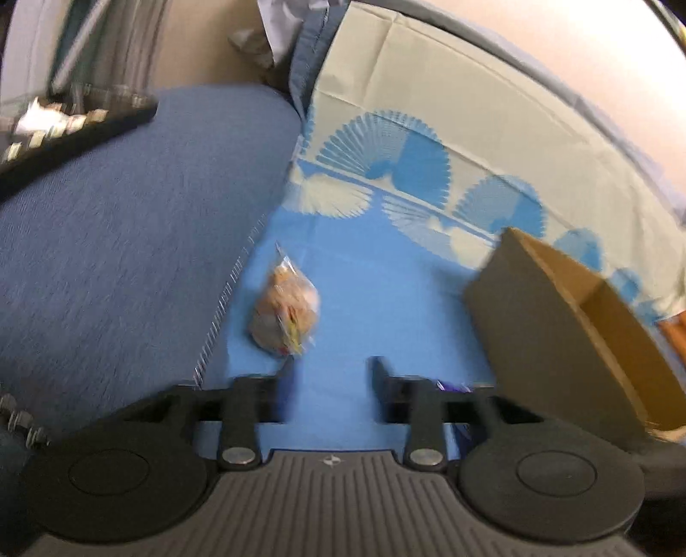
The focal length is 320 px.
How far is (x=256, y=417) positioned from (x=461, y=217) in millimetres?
667

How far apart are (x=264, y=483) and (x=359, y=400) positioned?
216 mm

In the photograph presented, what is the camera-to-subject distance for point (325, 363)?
0.912 ft

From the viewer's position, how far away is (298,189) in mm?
565

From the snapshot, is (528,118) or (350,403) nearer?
(350,403)

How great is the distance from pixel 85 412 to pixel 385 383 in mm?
101

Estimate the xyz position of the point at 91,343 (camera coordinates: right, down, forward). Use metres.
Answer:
(-0.074, 0.017, 0.075)

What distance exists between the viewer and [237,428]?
0.229 feet

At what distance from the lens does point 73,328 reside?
0.225 feet

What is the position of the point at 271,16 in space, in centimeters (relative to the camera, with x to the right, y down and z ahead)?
(-12.9, -55.0, 46.3)

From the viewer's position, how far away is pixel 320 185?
58.7 centimetres

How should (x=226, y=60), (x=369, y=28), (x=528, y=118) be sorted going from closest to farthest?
(x=369, y=28)
(x=528, y=118)
(x=226, y=60)

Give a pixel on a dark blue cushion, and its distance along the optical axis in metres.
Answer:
(128, 239), 0.101 metres

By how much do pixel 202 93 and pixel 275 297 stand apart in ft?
0.736

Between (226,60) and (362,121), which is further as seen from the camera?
(226,60)

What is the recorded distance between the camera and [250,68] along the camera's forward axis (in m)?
0.626

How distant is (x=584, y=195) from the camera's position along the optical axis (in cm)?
62.5

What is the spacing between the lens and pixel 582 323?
0.234 metres
